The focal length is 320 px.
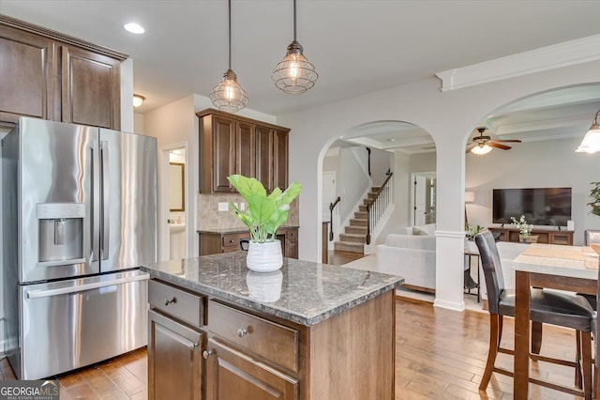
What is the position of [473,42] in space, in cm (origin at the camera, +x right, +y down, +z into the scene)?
(166, -150, 305)

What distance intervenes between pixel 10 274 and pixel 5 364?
28.7 inches

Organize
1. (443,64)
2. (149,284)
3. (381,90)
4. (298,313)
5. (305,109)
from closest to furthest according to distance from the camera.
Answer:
1. (298,313)
2. (149,284)
3. (443,64)
4. (381,90)
5. (305,109)

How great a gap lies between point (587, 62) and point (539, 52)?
0.41 m

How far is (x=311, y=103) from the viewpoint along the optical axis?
16.3ft

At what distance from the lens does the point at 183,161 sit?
6.09 meters

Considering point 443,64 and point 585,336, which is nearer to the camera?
point 585,336

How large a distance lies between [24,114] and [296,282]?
242 cm

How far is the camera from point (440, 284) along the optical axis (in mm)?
3924

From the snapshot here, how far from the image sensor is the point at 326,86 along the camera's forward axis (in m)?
4.21

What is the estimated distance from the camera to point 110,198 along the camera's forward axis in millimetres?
2566

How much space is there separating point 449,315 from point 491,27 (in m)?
2.93

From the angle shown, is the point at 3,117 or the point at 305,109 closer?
the point at 3,117

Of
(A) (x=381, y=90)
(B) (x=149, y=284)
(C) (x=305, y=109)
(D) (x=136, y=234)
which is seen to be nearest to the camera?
(B) (x=149, y=284)

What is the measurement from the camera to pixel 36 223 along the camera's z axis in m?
2.21

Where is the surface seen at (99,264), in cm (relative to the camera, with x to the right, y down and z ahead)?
(-158, 51, 252)

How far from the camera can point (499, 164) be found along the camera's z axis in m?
7.83

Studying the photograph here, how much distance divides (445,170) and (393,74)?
1.31 m

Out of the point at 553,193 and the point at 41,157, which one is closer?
the point at 41,157

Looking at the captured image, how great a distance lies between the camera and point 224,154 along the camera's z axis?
4.45 meters

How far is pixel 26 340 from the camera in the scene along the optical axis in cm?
220

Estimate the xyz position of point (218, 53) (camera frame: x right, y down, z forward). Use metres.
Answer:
(-0.83, -1.50, 3.28)

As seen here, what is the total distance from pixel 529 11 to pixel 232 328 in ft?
10.4
